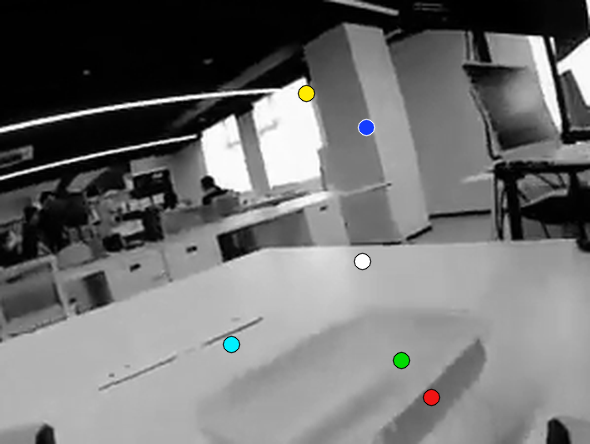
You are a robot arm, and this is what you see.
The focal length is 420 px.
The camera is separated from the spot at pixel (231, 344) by 0.60 meters.
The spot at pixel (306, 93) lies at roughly 5.58 meters from the camera.
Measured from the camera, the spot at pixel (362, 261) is 0.92 meters away.
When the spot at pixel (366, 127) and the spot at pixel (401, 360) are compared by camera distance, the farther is the spot at pixel (366, 127).
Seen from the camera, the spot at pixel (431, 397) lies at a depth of 0.22 meters.
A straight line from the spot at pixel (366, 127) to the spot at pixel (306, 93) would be 1.51 meters long.
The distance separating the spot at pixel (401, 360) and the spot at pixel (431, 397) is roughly 0.22 meters.
